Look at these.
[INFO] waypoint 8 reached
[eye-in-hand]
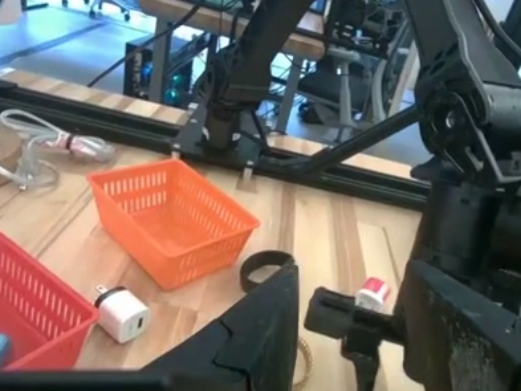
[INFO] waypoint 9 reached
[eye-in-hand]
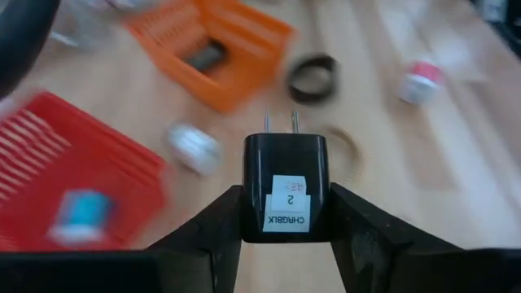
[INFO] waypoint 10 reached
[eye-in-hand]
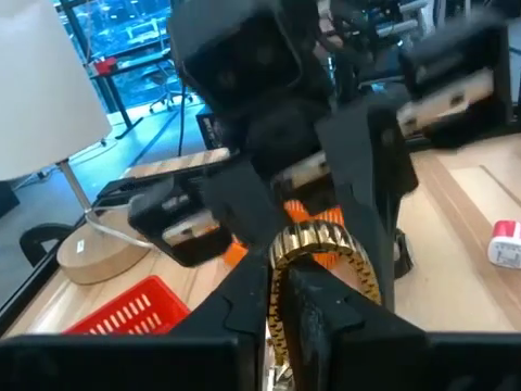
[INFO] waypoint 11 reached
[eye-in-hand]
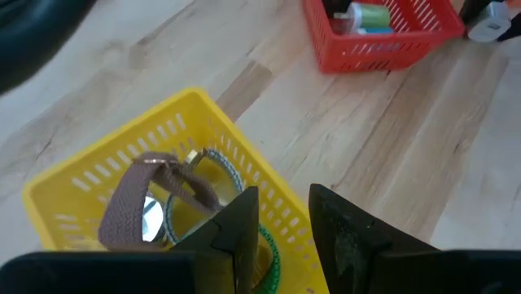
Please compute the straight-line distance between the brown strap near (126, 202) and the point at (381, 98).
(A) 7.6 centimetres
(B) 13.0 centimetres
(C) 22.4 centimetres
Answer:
C
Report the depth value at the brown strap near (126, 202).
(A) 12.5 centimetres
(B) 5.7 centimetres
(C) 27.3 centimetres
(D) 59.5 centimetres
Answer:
A
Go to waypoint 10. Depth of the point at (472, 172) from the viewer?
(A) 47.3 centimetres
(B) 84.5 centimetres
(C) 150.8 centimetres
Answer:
A
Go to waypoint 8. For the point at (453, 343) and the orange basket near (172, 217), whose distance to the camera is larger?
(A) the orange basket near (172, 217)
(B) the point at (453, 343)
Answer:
A
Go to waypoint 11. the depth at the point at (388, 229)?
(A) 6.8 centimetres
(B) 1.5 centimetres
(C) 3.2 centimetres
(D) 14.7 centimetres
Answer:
A
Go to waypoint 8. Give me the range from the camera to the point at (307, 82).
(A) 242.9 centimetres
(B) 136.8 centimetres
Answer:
A
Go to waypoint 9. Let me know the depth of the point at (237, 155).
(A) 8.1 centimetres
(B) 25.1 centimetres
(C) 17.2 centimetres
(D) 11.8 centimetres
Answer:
B
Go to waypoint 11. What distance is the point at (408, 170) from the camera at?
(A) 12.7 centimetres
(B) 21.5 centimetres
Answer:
B
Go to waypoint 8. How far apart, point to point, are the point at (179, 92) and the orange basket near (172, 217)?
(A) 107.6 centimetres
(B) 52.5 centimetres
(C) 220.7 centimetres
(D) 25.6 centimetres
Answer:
C
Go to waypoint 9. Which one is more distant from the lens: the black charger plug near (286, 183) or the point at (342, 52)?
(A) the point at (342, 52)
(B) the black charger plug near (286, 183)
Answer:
A
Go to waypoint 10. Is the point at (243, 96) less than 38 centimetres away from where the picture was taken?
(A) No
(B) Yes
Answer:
B
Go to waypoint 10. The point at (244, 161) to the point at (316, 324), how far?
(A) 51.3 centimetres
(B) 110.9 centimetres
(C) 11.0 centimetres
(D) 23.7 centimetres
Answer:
C
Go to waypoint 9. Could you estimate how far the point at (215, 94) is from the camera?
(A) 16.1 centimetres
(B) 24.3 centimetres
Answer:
B
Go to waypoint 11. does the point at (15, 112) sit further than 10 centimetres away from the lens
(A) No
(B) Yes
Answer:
B
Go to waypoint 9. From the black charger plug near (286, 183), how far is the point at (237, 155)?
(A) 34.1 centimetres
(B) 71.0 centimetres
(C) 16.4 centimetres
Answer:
C
